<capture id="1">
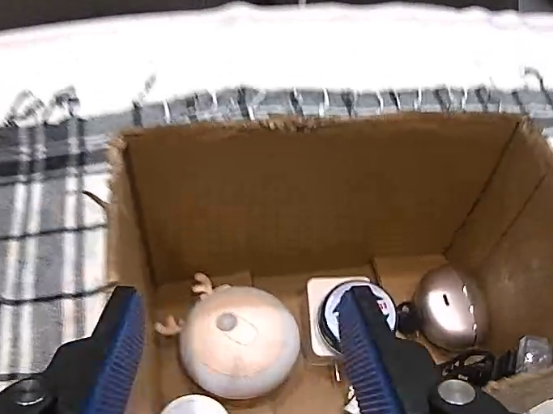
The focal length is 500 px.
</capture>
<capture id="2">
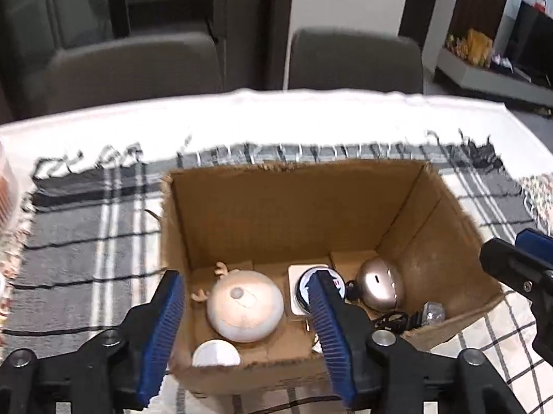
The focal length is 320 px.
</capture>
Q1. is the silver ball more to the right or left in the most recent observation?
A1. right

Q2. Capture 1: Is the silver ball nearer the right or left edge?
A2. right

